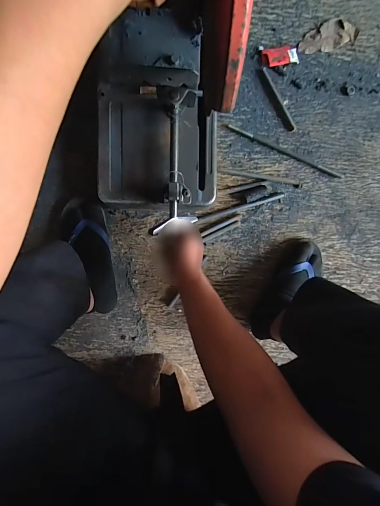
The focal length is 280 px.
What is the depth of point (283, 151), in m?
0.665
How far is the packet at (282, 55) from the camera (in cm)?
65.0
